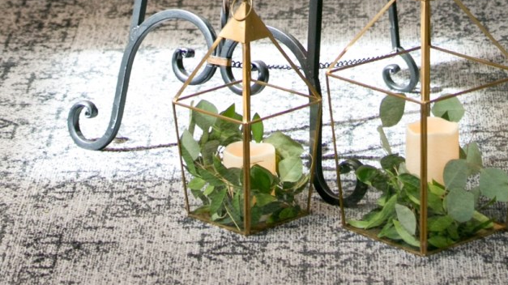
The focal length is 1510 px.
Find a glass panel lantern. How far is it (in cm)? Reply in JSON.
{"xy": [429, 125], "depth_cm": 212.0}
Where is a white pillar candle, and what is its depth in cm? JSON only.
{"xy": [434, 147], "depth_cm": 210.1}
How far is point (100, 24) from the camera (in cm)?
310.9
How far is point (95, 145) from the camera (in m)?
2.482
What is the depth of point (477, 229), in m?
2.163
